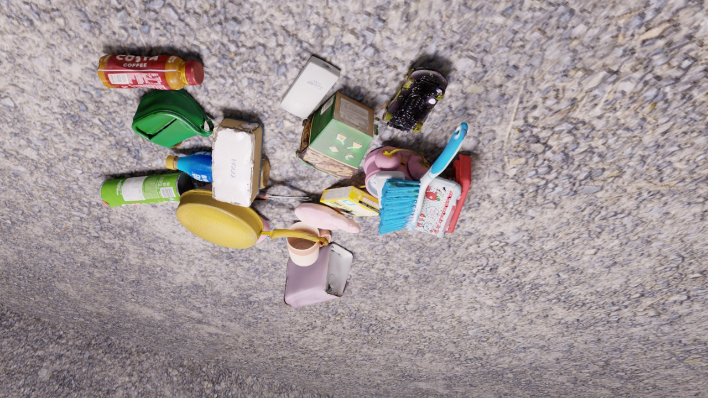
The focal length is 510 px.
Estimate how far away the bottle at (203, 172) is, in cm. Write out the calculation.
Edges: (165, 165), (269, 172)
Actual size across the line of sight ≈ 22.3 cm
Size in pixels = √((269 − 165)² + (172 − 165)²) = 104 px
Depth = focal length × actual size ÷ size in pixels = 510 × 22.3 ÷ 104 = 109.4 cm
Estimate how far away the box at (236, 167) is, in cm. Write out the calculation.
Edges: (238, 119), (234, 204)
Actual size across the line of sight ≈ 16.8 cm
Size in pixels = √((238 − 234)² + (204 − 119)²) = 85 px
Depth = focal length × actual size ÷ size in pixels = 510 × 16.8 ÷ 85 = 100.8 cm
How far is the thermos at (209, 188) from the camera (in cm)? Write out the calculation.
Edges: (207, 183), (265, 237)
Actual size across the line of sight ≈ 19.4 cm
Size in pixels = √((265 − 207)² + (237 − 183)²) = 79 px
Depth = focal length × actual size ÷ size in pixels = 510 × 19.4 ÷ 79 = 125.2 cm
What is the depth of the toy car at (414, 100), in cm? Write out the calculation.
Edges: (434, 70), (396, 128)
Actual size across the line of sight ≈ 11.6 cm
Size in pixels = √((434 − 396)² + (128 − 70)²) = 69 px
Depth = focal length × actual size ÷ size in pixels = 510 × 11.6 ÷ 69 = 85.7 cm
